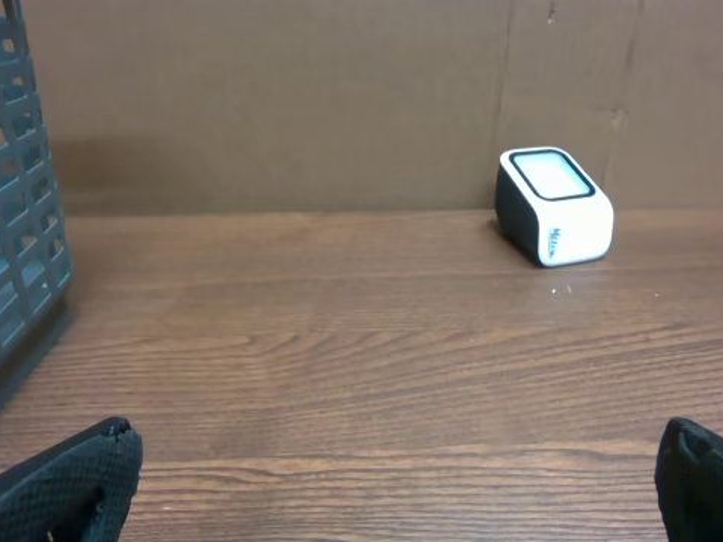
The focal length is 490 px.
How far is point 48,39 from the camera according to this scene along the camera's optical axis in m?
0.543

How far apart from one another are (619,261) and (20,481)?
0.536 meters

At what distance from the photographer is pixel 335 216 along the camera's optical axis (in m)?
0.616

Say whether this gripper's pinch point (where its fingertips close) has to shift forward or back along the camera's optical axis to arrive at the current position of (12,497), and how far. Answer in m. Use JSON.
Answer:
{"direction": "back", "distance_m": 0.030}

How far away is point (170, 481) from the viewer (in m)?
0.287

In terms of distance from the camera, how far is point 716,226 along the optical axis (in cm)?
56.5

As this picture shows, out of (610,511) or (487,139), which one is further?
(487,139)

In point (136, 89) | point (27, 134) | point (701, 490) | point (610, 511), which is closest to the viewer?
point (701, 490)

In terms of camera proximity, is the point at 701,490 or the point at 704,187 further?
the point at 704,187

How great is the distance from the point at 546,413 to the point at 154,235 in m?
0.464

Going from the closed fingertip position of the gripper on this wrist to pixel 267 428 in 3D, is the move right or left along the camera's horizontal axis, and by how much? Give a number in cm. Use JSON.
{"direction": "left", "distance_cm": 6.5}

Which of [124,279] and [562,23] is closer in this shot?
[124,279]

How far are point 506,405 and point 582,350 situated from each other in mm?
94

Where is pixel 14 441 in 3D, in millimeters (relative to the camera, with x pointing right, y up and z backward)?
(-216, -107, -317)

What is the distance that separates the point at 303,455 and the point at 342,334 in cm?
12.2

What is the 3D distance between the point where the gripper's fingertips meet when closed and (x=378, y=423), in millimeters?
234

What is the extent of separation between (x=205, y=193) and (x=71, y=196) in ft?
0.544

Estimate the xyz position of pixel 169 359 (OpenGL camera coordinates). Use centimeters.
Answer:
(-14.7, -6.8, -38.3)

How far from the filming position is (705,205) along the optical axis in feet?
2.036

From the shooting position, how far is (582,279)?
46.7 cm

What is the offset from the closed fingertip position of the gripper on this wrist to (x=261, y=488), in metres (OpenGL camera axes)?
(-0.062, -0.090, -0.186)

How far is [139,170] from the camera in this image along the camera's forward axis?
611mm

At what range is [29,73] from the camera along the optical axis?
0.341 m

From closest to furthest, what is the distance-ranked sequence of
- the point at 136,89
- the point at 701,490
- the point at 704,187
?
the point at 701,490 < the point at 136,89 < the point at 704,187

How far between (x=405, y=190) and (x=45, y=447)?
451 millimetres

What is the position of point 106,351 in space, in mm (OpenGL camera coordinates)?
(-199, -63, -393)

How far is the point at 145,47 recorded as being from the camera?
0.545 metres
